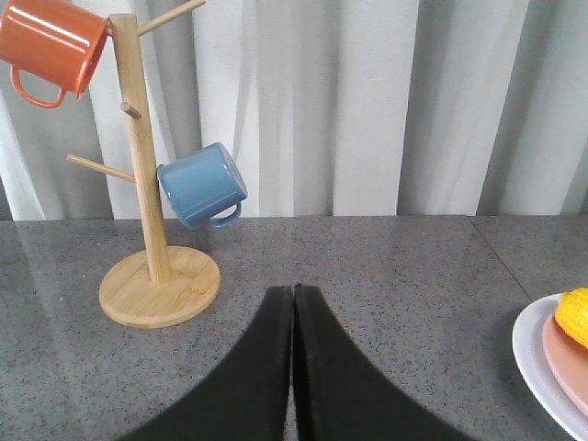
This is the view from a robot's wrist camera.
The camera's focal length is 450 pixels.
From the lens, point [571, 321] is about 41 centimetres away.
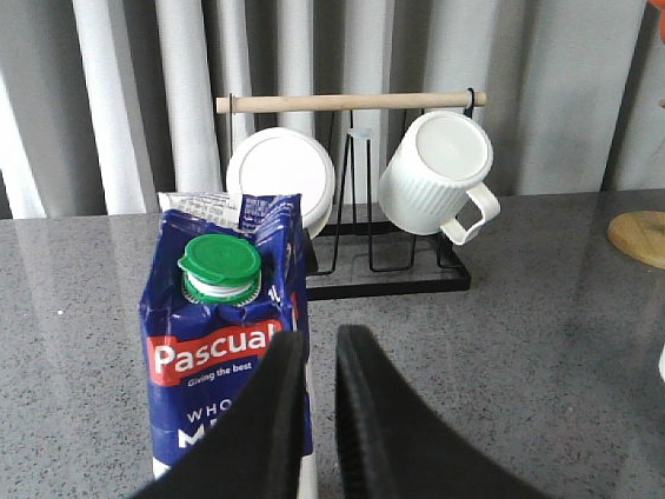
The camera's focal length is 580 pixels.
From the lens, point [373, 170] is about 72 centimetres away.
